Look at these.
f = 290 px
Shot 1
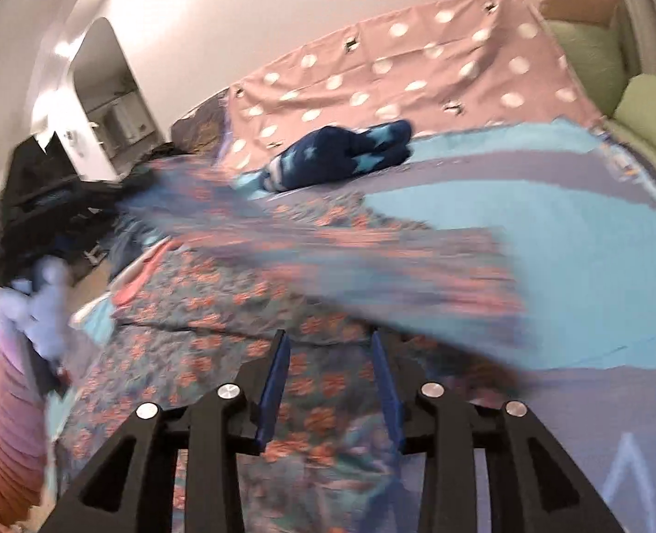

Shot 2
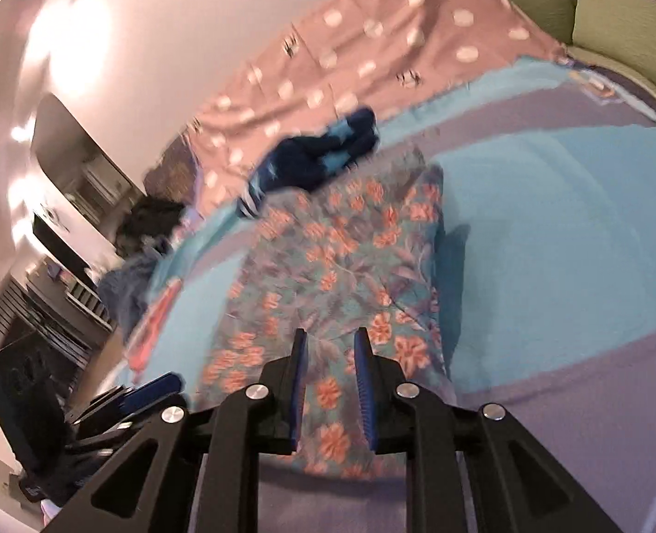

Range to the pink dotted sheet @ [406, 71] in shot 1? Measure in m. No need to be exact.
About 0.82 m
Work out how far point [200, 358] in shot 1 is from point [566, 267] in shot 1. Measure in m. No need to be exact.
About 0.34 m
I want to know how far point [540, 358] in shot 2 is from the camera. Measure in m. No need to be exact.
About 0.12 m
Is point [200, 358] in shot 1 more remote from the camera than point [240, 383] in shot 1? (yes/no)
Yes
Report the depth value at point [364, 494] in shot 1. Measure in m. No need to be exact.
About 0.12 m
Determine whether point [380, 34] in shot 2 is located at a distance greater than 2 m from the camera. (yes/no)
No
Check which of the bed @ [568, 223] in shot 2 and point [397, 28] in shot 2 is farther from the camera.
Point [397, 28] in shot 2
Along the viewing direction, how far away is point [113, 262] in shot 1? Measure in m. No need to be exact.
About 0.88 m
